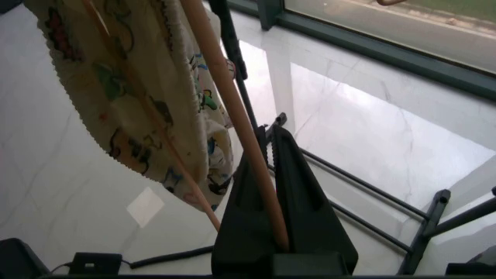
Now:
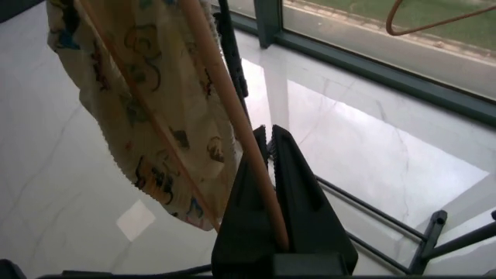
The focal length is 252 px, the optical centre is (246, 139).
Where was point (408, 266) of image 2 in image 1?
[409, 245]
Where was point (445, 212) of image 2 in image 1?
[448, 191]
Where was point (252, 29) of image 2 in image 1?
[252, 10]
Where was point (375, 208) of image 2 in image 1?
[378, 189]
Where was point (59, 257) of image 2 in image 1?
[71, 240]
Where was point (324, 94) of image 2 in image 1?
[327, 76]
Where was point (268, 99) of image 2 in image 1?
[270, 82]
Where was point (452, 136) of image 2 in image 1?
[459, 115]
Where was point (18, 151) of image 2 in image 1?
[27, 140]
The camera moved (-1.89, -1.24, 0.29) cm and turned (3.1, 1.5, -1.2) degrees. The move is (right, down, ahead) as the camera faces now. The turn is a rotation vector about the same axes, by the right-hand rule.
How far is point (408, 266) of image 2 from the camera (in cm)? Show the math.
Match in image 1: (409, 245)
Lens distortion: small
Without the rotation = (409, 245) rotated by (-3.1, -1.5, 1.2) degrees = (401, 263)
Disparity in x = 401 - 408 = -7 px, too small to triangulate
Depth ≈ 88.4 cm
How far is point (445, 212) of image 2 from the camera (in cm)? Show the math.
Match in image 1: (448, 191)
Lens distortion: small
Without the rotation = (448, 191) rotated by (-3.1, -1.5, 1.2) degrees = (439, 208)
Disparity in x = 439 - 445 = -6 px, too small to triangulate
Depth ≈ 94.8 cm
